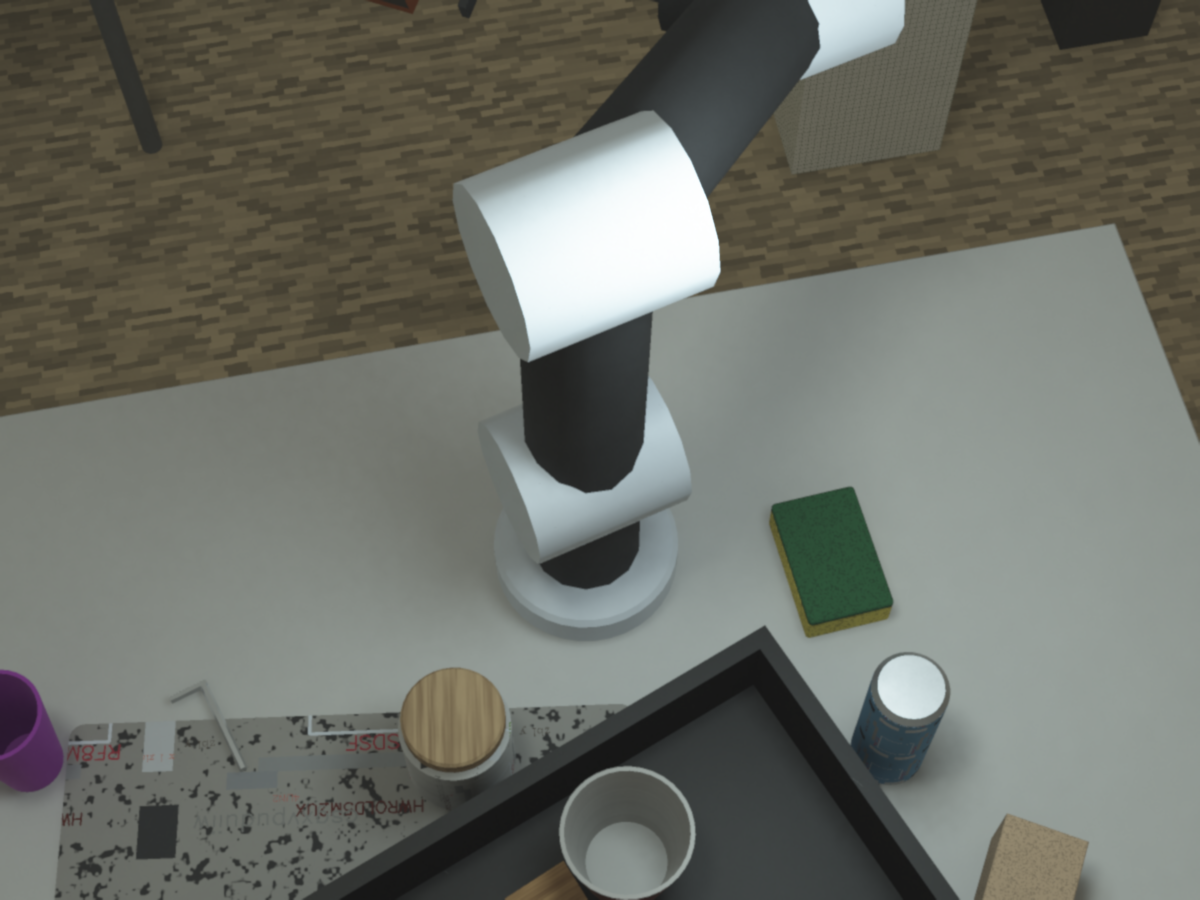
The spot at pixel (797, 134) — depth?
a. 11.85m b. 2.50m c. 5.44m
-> b
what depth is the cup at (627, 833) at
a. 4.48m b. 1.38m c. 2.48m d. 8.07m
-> b
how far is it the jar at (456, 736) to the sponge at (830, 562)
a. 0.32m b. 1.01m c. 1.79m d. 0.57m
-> a
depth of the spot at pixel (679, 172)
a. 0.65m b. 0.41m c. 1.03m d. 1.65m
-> c
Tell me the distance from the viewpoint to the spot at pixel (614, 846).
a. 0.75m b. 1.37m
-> b
